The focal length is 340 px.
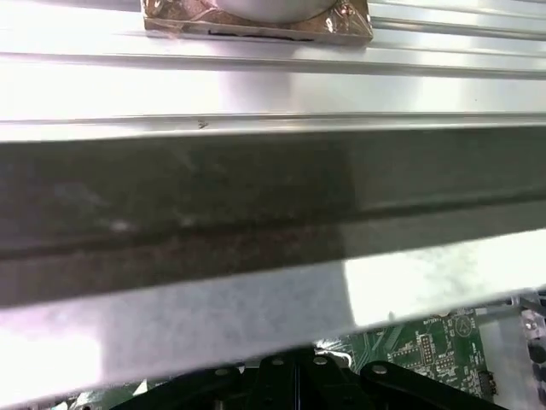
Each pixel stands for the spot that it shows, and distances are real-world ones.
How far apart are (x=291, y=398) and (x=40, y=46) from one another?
0.22 m

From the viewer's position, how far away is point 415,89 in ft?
0.85

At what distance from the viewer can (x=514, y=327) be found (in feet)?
0.77

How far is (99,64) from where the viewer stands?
0.20 m

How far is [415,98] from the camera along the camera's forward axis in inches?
10.12

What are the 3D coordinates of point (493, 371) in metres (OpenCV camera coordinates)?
(0.149, 0.109, 0.224)

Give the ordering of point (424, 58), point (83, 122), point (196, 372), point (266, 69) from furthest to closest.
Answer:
point (424, 58)
point (266, 69)
point (83, 122)
point (196, 372)

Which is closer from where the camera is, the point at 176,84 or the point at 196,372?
the point at 196,372

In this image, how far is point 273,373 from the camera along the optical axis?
103 millimetres

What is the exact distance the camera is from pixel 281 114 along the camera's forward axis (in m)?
0.23

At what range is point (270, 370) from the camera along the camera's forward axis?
0.10m

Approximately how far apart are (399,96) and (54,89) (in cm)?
23.0

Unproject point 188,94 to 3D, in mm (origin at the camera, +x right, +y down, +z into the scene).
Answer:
(-52, -72, 212)

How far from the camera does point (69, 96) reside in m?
0.19

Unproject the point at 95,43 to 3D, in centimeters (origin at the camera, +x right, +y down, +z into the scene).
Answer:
(-10.5, -9.9, 20.0)

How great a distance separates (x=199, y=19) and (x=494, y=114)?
0.24 meters

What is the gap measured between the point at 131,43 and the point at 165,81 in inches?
1.17

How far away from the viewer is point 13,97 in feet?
0.61

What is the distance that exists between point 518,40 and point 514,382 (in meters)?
0.28

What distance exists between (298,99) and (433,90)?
0.379ft

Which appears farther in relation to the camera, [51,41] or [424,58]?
[424,58]

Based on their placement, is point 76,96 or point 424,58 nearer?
point 76,96

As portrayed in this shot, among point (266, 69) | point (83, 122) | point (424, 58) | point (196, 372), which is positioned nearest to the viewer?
point (196, 372)
